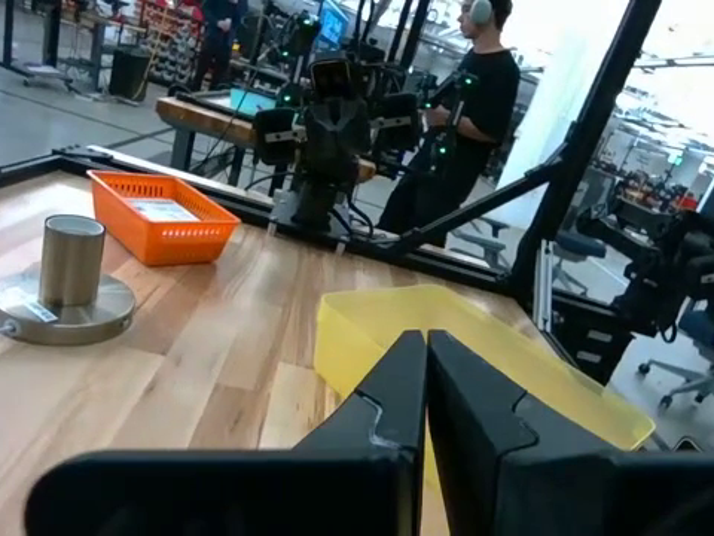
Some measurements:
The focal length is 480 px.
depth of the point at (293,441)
The depth is 35.2 centimeters.
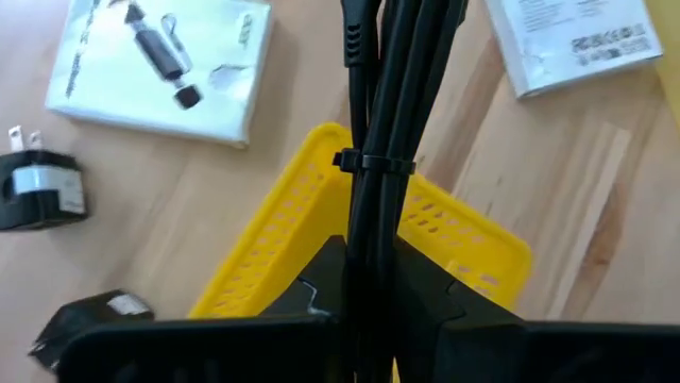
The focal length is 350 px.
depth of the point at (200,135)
The depth is 19.7 centimeters.
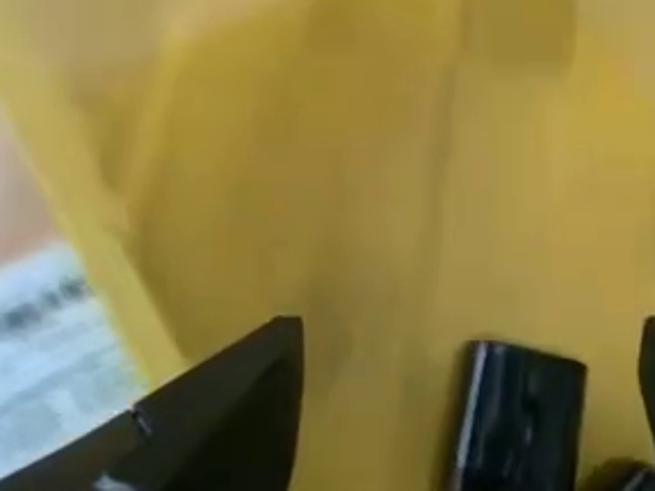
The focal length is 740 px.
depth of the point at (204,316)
The depth is 21.4 centimeters.
